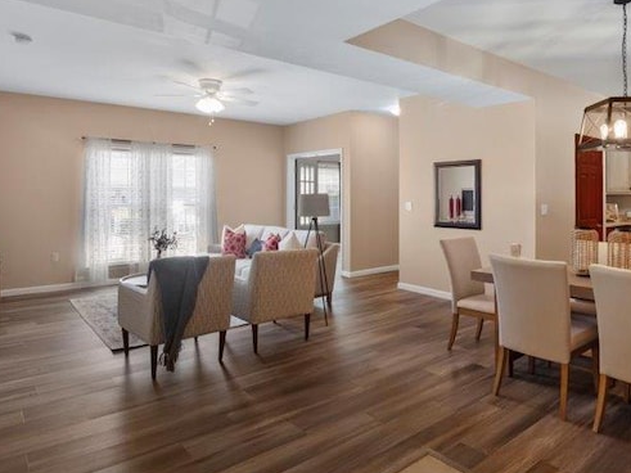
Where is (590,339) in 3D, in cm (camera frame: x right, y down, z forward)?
(178, 66, 277)

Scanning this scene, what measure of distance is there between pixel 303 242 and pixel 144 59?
2.57 meters

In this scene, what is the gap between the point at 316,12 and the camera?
96.1 inches

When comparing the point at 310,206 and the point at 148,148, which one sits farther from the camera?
the point at 148,148

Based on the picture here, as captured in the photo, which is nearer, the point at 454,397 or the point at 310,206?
the point at 454,397

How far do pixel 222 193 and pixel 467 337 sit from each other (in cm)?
492

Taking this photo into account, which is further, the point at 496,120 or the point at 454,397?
the point at 496,120

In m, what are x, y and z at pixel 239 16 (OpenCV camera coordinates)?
(-0.44, -1.30, 2.53)

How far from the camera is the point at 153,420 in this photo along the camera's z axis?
8.93 ft

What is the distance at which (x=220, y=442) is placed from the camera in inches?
97.6

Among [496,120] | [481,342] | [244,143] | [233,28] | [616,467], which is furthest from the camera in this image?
[244,143]

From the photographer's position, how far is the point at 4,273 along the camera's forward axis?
5.99m

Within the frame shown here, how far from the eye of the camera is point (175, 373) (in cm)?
341

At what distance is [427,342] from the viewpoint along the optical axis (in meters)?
3.96

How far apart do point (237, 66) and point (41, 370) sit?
3.21 metres

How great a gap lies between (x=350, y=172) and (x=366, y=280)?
1.73 meters

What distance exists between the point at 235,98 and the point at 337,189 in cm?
414

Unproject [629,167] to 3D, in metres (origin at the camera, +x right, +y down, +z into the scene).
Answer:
(4.44, -0.97, 5.90)

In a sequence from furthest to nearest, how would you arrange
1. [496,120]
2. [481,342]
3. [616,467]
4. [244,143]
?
1. [244,143]
2. [496,120]
3. [481,342]
4. [616,467]

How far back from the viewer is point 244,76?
4878 millimetres

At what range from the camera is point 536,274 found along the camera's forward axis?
2.58 meters

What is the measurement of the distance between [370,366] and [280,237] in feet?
8.08

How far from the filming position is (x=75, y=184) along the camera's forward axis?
631 centimetres
